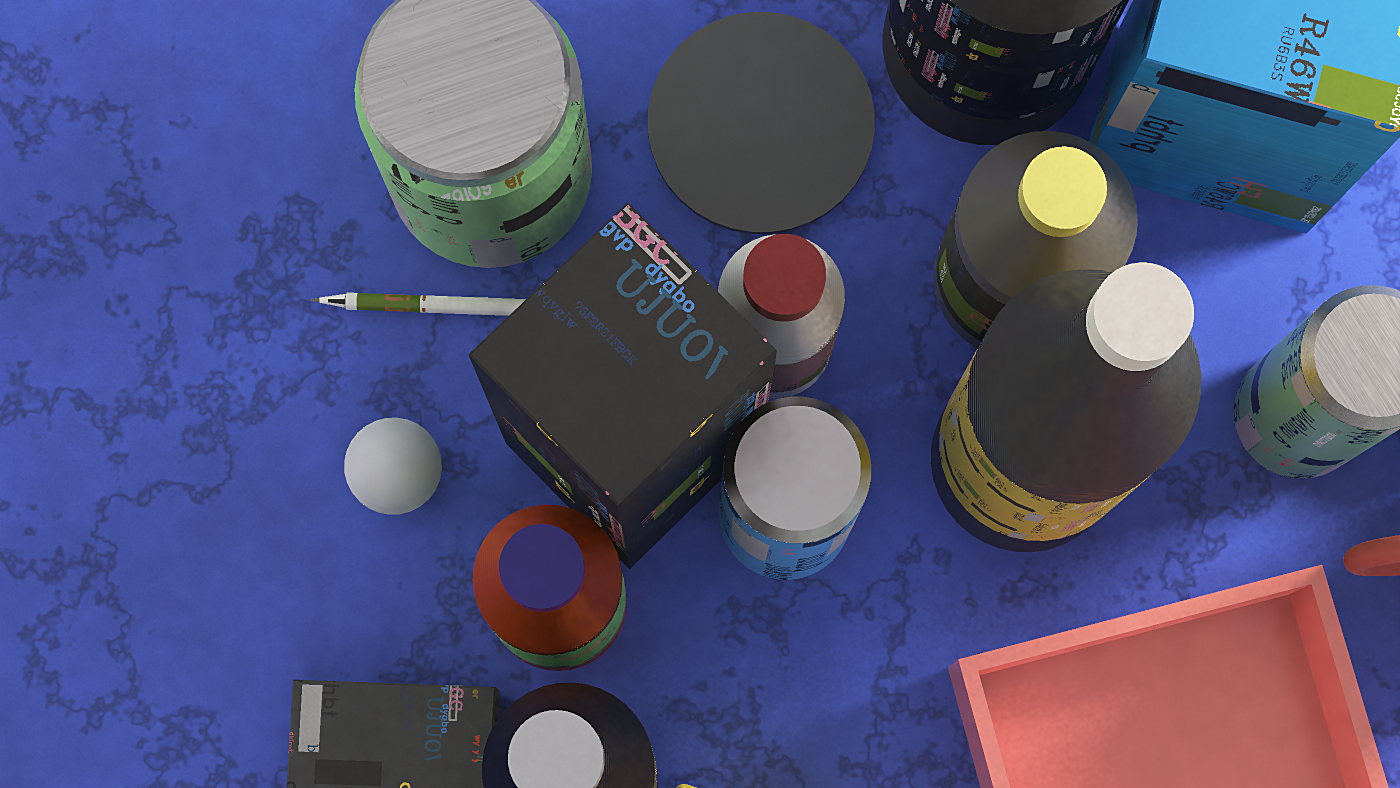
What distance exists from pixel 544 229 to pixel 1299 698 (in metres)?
0.353

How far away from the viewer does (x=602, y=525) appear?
1.054 meters

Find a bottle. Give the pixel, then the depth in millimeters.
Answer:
(788, 304), 1012 millimeters

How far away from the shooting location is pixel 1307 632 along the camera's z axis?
110.6 centimetres

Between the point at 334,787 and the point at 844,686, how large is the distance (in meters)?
0.205

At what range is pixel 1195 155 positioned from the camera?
1086 mm

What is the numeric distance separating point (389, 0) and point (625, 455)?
31.5 cm

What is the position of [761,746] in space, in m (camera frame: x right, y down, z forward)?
(0.024, 0.140, 1.112)

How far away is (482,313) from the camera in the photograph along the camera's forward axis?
1.137 m

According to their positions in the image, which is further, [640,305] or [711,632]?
[711,632]

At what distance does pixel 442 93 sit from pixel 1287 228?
36.3 cm

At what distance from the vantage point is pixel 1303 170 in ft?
3.499

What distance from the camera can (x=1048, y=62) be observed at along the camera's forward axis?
1040 millimetres

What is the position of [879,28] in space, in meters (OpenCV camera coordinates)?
(0.075, -0.152, 1.163)

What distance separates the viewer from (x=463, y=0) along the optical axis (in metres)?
1.018

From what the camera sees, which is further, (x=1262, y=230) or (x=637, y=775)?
(x=1262, y=230)

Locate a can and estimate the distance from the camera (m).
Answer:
[1325, 386], 1.002 m

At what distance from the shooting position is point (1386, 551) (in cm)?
104.4
